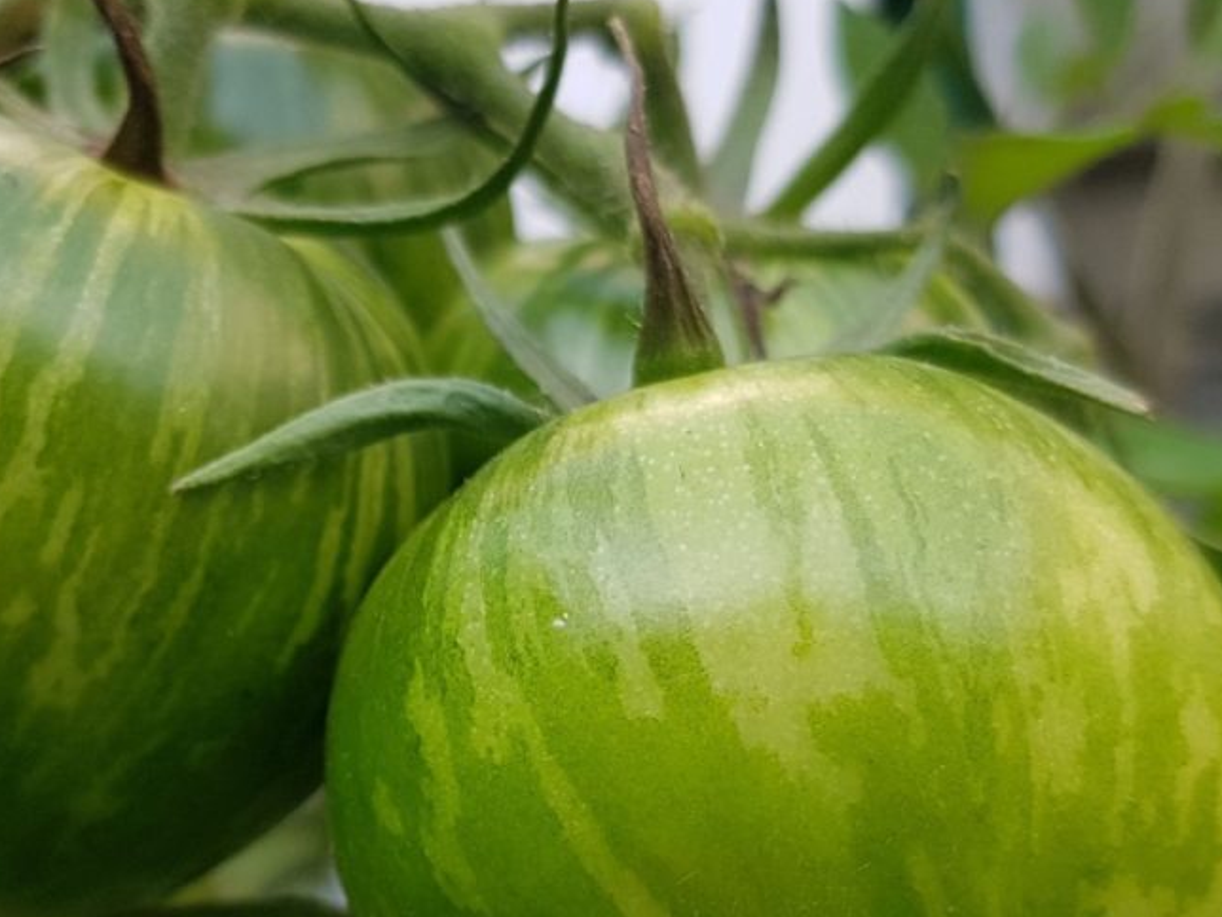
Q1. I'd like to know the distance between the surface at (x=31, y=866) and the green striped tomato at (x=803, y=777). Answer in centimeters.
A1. Straight line: 6.1 cm.

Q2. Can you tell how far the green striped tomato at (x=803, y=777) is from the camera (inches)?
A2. Depth: 6.1 in.

